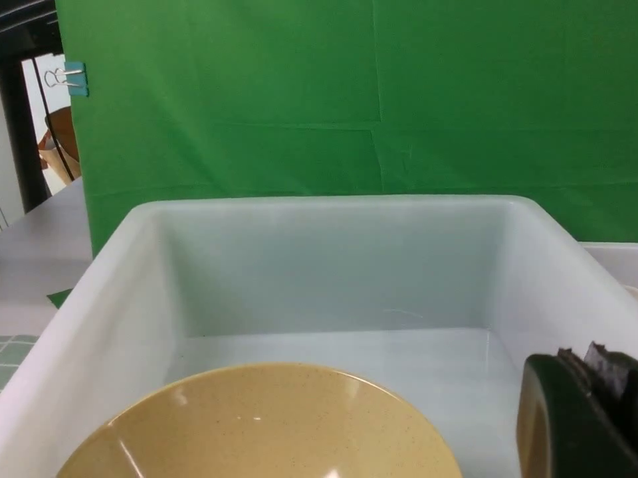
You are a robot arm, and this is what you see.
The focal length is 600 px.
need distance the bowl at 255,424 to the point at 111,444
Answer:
9.2 cm.
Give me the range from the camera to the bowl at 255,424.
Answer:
40.7 cm.
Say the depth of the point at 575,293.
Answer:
46.4 cm.
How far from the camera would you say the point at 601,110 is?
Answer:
58.4 cm.
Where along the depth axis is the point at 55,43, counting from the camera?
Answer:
89.2 cm.
